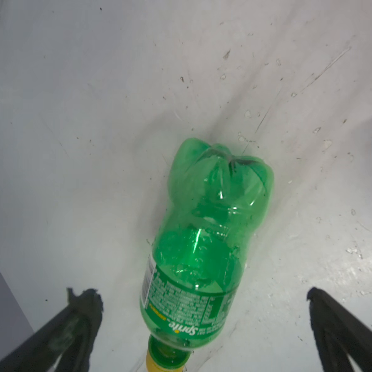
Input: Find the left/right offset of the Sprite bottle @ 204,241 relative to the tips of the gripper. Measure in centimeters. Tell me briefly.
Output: Just about 0.2 cm left.
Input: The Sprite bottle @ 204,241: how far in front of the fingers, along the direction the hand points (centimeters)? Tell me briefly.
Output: About 2.8 cm along the axis.
